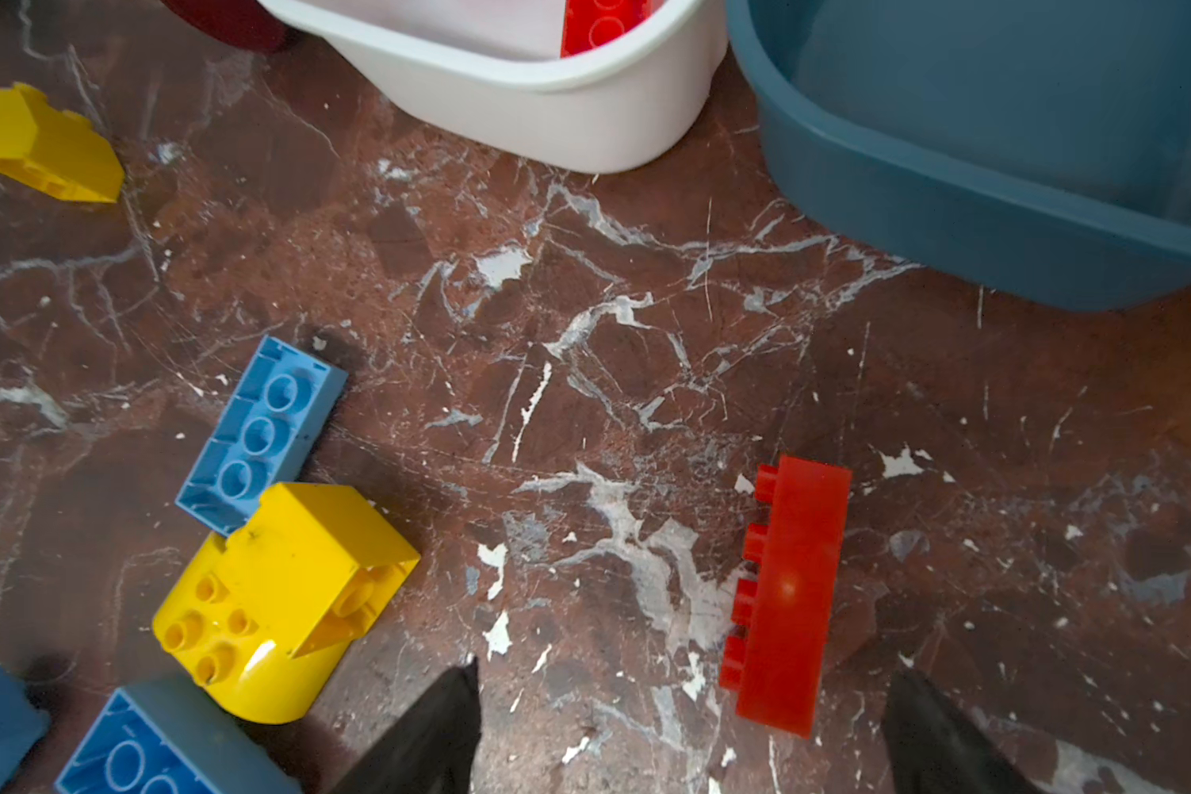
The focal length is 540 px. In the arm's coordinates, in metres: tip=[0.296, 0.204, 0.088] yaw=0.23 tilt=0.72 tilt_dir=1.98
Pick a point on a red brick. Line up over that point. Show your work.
Red brick: at (790, 592)
Going straight down, the gripper lands at: (708, 618)
Gap right in the image ≈ 0.025 m
Gap up in the image ≈ 0.011 m
Image right, in the arm's axes = (cos(yaw), sin(yaw)) = (cos(0.23), sin(0.23)) = (0.974, 0.228)
Image up, in the arm's axes = (-sin(yaw), cos(yaw)) = (-0.228, 0.974)
Move = gap right × image right + gap up × image up = 0.025 × (0.974, 0.228) + 0.011 × (-0.228, 0.974) = (0.022, 0.016) m
Goal = tip + move = (0.296, 0.204) + (0.022, 0.016) = (0.318, 0.220) m
Distance to move = √(0.022² + 0.016²) = 0.027 m
Lined up to begin with (within 0.02 m)? 0.027 ≥ 0.02, so no
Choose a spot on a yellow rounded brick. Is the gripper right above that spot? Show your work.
Yellow rounded brick: at (287, 592)
Going straight down, the gripper lands at: (708, 618)
Gap right in the image ≈ -0.122 m
Gap up in the image ≈ 0.009 m
Image right, in the arm's axes = (cos(yaw), sin(yaw)) = (cos(0.23), sin(0.23)) = (0.974, 0.228)
Image up, in the arm's axes = (-sin(yaw), cos(yaw)) = (-0.228, 0.974)
Move = gap right × image right + gap up × image up = -0.122 × (0.974, 0.228) + 0.009 × (-0.228, 0.974) = (-0.121, -0.019) m
Goal = tip + move = (0.296, 0.204) + (-0.121, -0.019) = (0.175, 0.185) m
Distance to move = √((-0.121)² + (-0.019)²) = 0.122 m
Lined up (within 0.02 m)? 0.122 ≥ 0.02, so no
